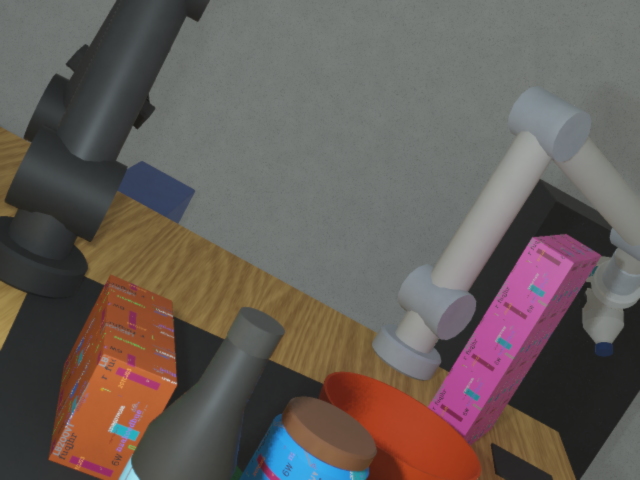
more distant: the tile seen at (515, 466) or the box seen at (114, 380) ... The tile.
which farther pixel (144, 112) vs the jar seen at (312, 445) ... Pixel (144, 112).
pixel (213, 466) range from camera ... 2.0 feet.
